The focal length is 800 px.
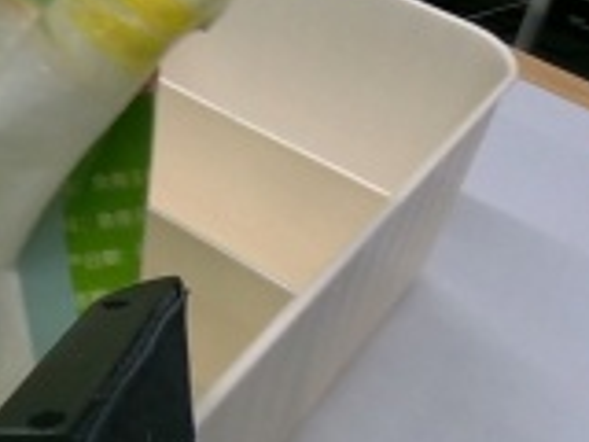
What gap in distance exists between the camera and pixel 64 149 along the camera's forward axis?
135mm

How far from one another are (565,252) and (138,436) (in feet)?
0.962

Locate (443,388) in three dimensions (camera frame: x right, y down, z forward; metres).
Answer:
(0.052, 0.058, 0.271)

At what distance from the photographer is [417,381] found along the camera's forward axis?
0.271m

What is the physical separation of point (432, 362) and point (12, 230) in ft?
0.567

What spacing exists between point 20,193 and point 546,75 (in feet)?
1.404

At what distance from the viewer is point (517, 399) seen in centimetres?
27.2

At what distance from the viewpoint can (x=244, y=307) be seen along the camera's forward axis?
0.231 metres

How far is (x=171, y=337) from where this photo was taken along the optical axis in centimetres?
8.8

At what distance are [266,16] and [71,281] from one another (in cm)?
17.6

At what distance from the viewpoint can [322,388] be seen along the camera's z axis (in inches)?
9.76

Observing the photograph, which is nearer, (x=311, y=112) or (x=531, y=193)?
(x=311, y=112)

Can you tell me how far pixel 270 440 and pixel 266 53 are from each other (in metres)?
0.159

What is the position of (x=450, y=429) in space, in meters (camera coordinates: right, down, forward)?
(0.052, 0.069, 0.258)

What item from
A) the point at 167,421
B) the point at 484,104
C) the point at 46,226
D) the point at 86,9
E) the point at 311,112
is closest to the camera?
the point at 167,421

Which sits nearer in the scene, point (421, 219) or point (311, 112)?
point (421, 219)

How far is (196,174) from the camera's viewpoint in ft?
0.912

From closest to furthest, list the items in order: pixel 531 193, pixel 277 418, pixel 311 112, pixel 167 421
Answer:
pixel 167 421 → pixel 277 418 → pixel 311 112 → pixel 531 193

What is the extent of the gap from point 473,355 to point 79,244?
0.559 ft

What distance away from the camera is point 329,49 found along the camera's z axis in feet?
0.987

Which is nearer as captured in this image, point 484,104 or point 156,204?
point 484,104

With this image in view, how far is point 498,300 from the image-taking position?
0.309 metres

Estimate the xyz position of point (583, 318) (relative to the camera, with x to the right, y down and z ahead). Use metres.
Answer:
(0.116, 0.039, 0.310)
